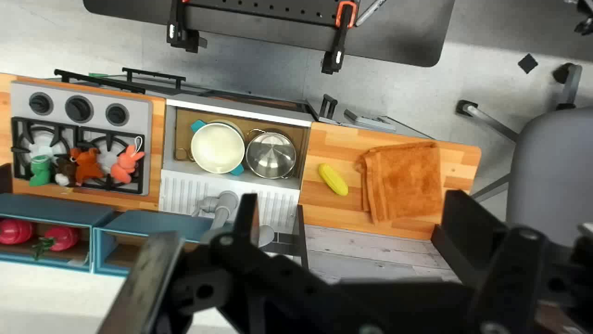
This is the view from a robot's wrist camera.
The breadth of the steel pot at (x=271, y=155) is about 0.124 meters.
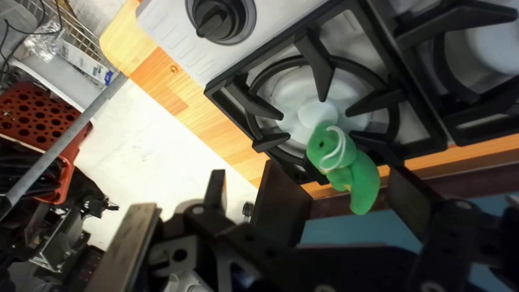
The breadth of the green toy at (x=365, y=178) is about 0.031 meters.
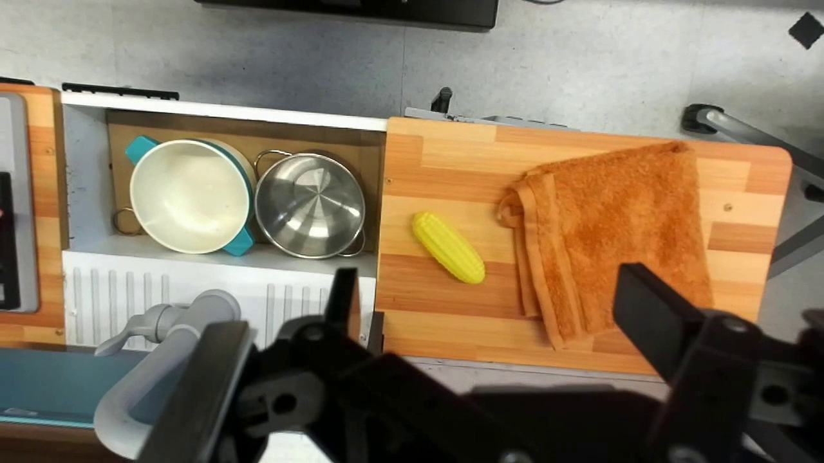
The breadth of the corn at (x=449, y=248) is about 0.035 meters.
